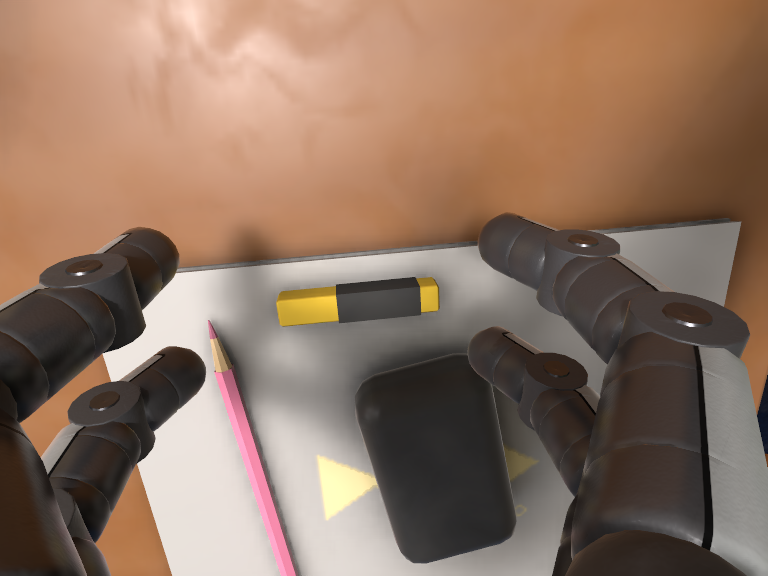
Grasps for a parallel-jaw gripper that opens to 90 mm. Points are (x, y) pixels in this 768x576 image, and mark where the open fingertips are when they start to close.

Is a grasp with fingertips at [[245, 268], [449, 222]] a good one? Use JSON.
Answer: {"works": false, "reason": "misses"}

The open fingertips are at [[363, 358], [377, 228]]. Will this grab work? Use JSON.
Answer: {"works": true}

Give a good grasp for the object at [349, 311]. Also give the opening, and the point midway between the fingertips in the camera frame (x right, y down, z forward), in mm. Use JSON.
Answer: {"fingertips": [[355, 257], [362, 336]], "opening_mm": 36, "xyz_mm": [-10, 4, 199]}

